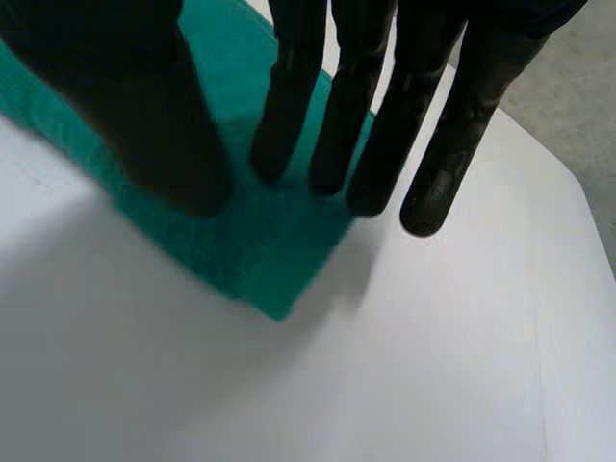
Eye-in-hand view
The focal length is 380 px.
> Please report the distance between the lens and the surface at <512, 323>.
Around 0.231 metres.
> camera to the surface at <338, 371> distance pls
Around 0.146 metres.
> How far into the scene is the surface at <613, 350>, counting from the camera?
Around 0.293 metres.
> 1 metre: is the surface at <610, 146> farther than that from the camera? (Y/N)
N.
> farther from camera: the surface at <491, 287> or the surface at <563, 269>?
The surface at <563, 269>.
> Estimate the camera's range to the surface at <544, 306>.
Around 0.266 metres.
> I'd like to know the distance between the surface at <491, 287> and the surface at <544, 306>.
Around 0.059 metres.
